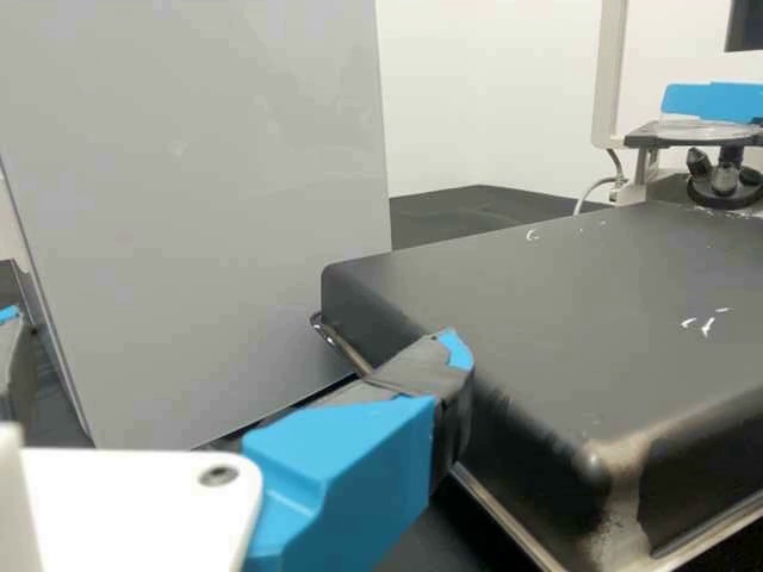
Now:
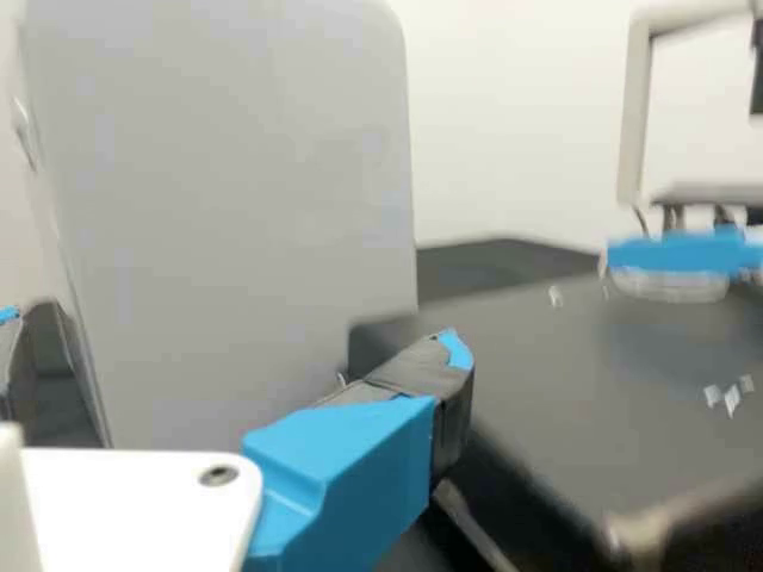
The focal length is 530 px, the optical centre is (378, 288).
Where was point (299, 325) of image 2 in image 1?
[269, 270]
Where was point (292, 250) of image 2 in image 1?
[258, 190]
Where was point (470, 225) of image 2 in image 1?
[444, 173]
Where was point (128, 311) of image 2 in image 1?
[82, 255]
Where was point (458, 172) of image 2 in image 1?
[431, 117]
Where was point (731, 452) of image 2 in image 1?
[708, 374]
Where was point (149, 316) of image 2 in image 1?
[106, 260]
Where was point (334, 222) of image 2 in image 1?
[302, 159]
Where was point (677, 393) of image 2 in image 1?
[654, 321]
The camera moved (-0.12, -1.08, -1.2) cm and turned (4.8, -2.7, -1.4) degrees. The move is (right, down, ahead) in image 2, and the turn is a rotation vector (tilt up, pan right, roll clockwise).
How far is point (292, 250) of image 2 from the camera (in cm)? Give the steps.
Same point in image 1: (258, 190)
Lens distortion: small
Without the rotation = (258, 190) rotated by (-4.8, 2.7, 1.4) degrees = (287, 233)
Shift in y = 233 − 250 = -17 px
Pixels from centre = 233 − 288 = -55 px
Depth = (focal length × move down − pixels from centre × move ahead) ÷ shift = (530 × (-1.08) − (-55) × (-1.2)) ÷ (-17) = (-572.4 − 66) ÷ (-17) = -638.4 ÷ (-17) = 37.6 cm
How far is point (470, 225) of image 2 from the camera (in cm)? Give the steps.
Same point in image 1: (444, 173)
Lens distortion: small
Without the rotation = (444, 173) rotated by (-4.8, 2.7, 1.4) degrees = (471, 220)
Shift in y = 220 − 225 = -5 px, too small to triangulate
Depth by eye ≈ 132.4 cm
